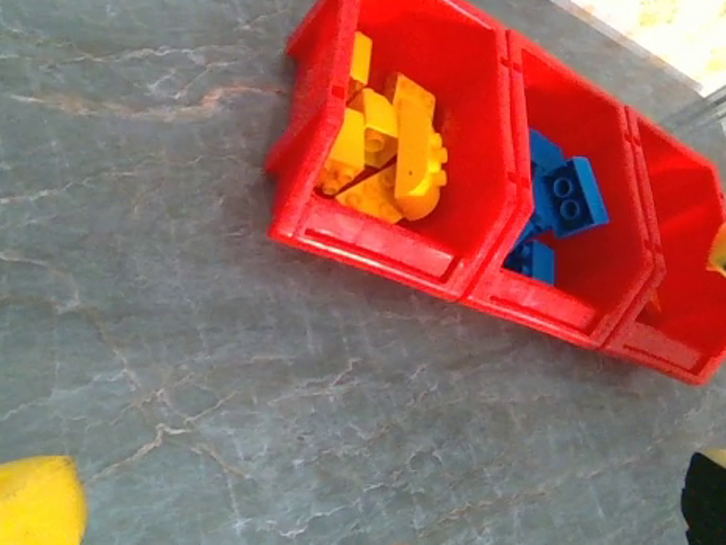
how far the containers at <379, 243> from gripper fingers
23 cm
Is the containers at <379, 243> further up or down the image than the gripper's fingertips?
up
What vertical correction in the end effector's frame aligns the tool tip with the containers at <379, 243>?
6 cm down
